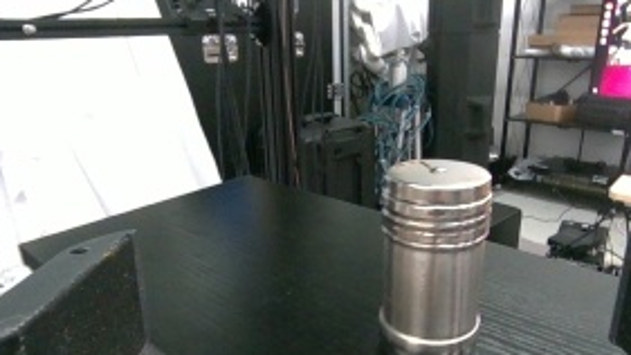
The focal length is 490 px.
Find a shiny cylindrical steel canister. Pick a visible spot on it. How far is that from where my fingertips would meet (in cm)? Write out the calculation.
Where the fingertips would meet: at (370, 247), depth ≈ 11.2 cm
Shiny cylindrical steel canister: at (436, 192), depth ≈ 17.1 cm
Ahead = object depth − fingertip depth = 17.1 − 11.2 = 5.9 cm
Right of the fingertips ≈ 2.8 cm
Down from the fingertips ≈ -1.6 cm
Distance = √(ahead² + right² + down²) = √(5.9² + 2.8² + (-1.6)²) = 6.7 cm
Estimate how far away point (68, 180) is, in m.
1.693
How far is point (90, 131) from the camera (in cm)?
172.2
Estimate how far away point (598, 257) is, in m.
1.508
